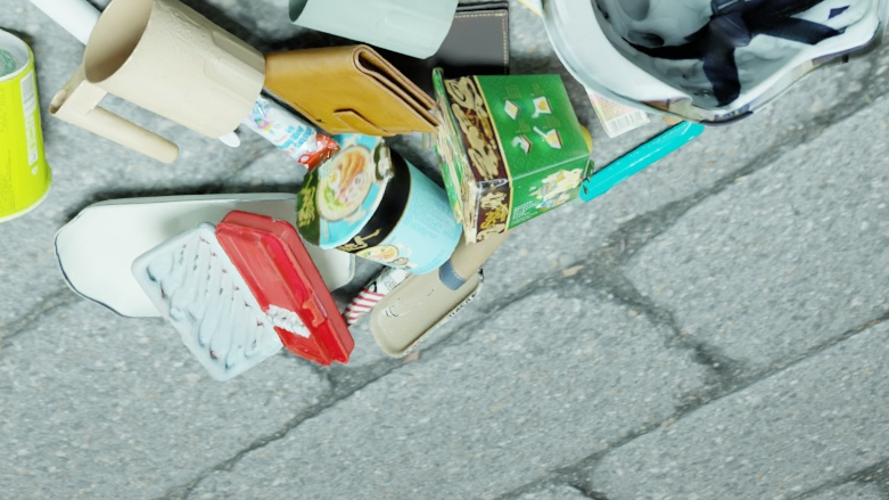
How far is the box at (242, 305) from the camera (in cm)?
95.3
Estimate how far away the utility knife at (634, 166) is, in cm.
95.3
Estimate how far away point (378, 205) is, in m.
0.85
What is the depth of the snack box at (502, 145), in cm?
84.7
